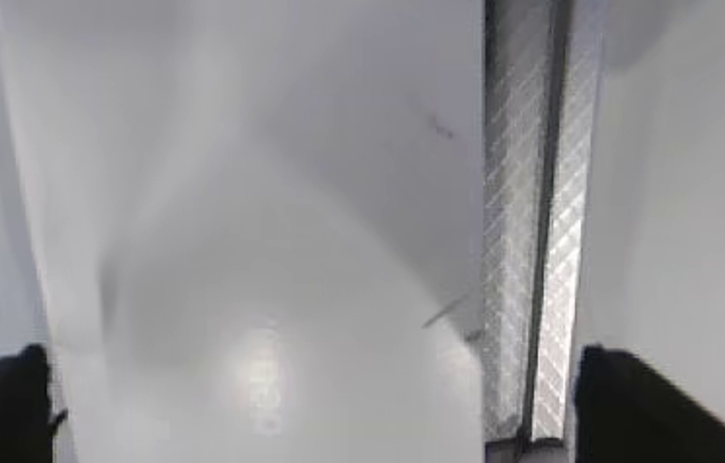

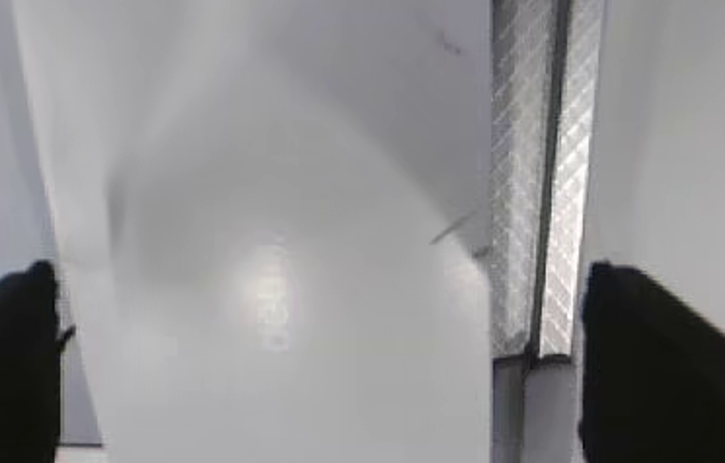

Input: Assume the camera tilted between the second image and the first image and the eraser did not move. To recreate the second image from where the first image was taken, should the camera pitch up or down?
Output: down
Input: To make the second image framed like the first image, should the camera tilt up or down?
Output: up
